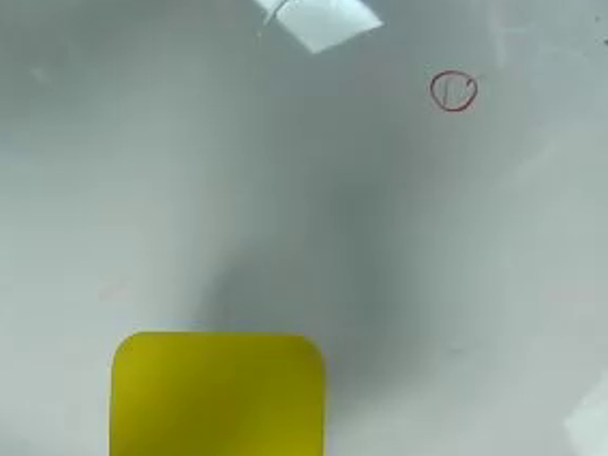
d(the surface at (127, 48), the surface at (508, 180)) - 0.217 metres
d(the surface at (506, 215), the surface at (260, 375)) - 0.187 metres
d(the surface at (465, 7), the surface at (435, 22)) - 0.037 metres
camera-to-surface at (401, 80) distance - 0.241 metres
